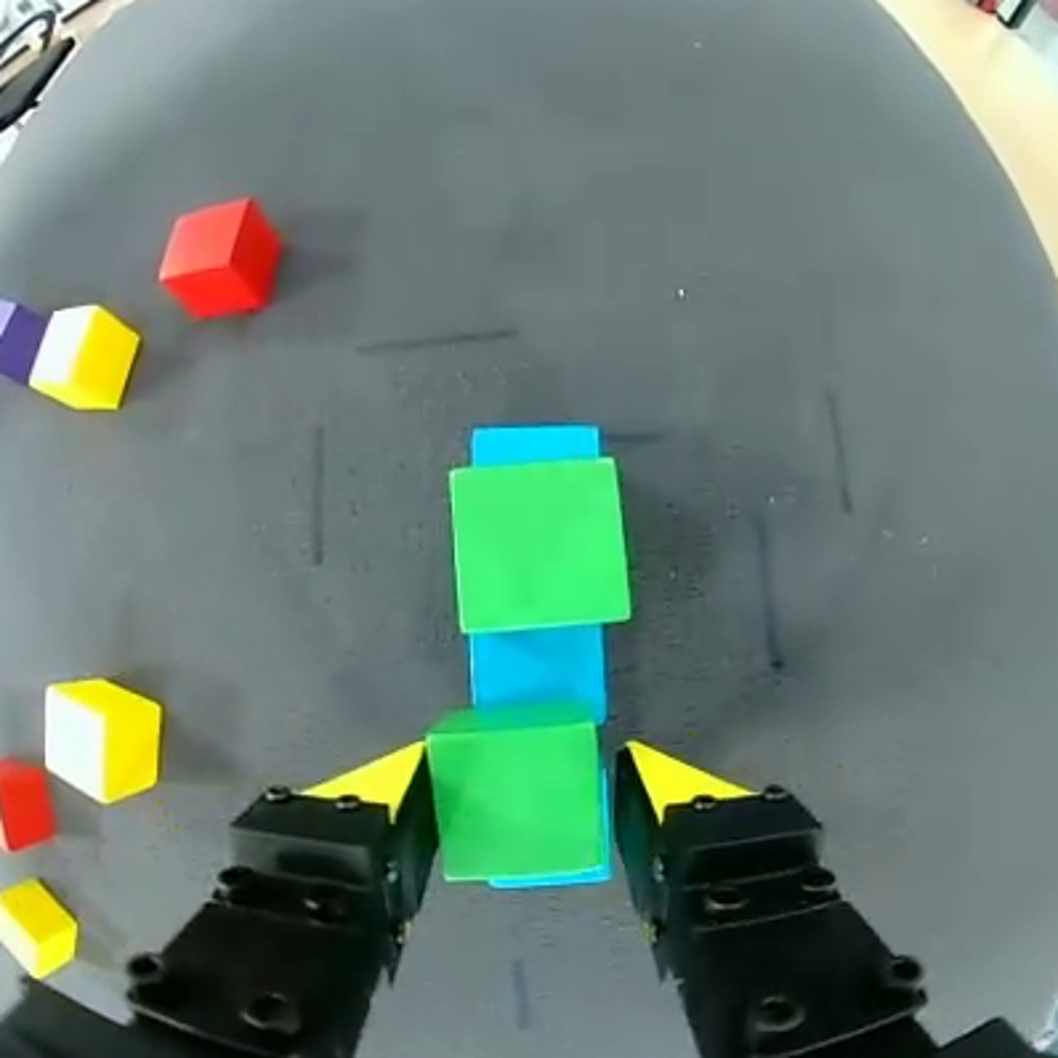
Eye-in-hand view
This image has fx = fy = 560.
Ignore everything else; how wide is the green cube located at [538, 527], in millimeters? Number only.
29
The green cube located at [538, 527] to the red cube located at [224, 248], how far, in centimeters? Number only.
14
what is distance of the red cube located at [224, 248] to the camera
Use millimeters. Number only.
139
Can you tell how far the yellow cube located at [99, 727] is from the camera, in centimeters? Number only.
12
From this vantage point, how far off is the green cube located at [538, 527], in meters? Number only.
0.10
